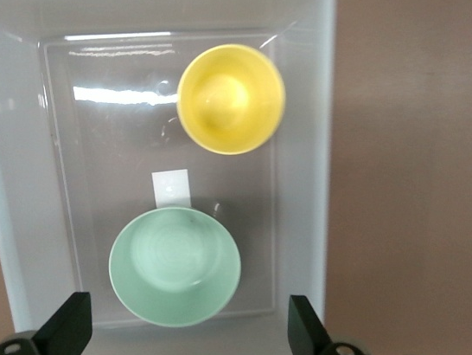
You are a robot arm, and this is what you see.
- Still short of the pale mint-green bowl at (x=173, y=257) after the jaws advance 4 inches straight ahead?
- Yep.
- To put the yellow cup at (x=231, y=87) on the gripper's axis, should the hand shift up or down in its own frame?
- In the gripper's frame, the vertical direction toward the yellow cup at (x=231, y=87) is up.
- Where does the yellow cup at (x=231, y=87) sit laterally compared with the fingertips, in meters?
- 0.028 meters to the right, more or less.
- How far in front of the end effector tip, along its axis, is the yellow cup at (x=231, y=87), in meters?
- 0.166 meters.
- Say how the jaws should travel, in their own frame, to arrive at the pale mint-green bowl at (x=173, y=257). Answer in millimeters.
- The TCP reaches the pale mint-green bowl at (x=173, y=257) after a tool-frame translation of 31 millimeters to the left, 29 millimeters down and 190 millimeters forward.
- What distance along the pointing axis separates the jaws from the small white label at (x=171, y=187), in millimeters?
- 179 millimeters or so.
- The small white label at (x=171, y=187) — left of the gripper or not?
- Yep.
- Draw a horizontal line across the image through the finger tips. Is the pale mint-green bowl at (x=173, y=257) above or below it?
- The pale mint-green bowl at (x=173, y=257) appears above the finger tips in the image.
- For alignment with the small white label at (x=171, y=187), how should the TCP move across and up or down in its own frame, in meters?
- The in-plane displacement from the gripper axis to the small white label at (x=171, y=187) amounts to 0.031 meters to the left and 0.047 meters up.
